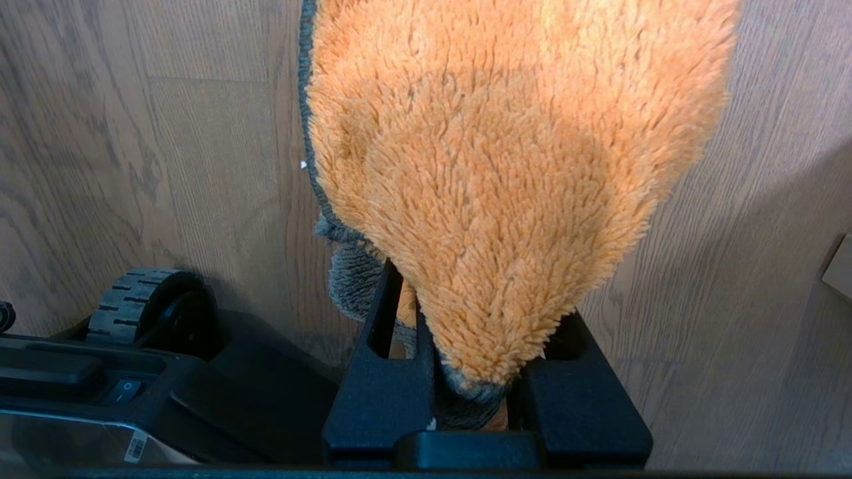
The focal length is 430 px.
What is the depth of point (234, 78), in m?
0.421
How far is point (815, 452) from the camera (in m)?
0.560
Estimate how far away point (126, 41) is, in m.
0.417
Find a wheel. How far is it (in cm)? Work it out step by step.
Pixel: (155, 313)
Endpoints: (98, 301), (215, 316)
Span in pixels = √((215 − 98)² + (316 − 301)²) = 118 px
Physical span ≈ 13.0 cm
Depth = focal length × physical span / span in pixels = 430 × 13.0 / 118 = 47.4 cm
